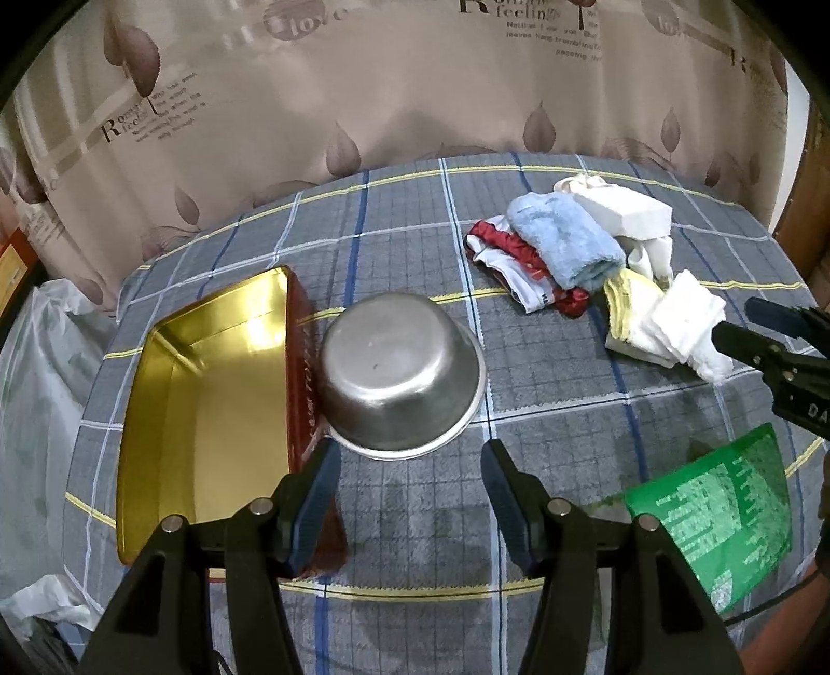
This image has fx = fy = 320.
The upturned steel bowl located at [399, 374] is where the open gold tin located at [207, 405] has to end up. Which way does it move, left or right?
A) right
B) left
A
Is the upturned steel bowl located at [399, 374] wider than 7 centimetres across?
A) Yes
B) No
A
